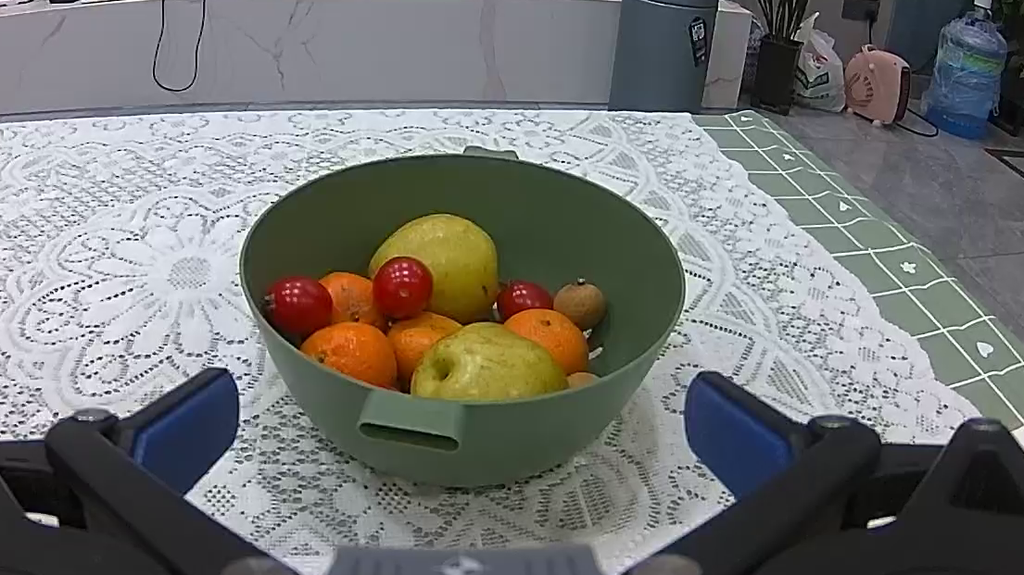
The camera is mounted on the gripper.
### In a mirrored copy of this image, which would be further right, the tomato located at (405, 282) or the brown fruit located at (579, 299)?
the tomato

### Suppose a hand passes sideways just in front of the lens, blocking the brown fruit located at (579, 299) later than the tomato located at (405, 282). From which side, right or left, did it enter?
left

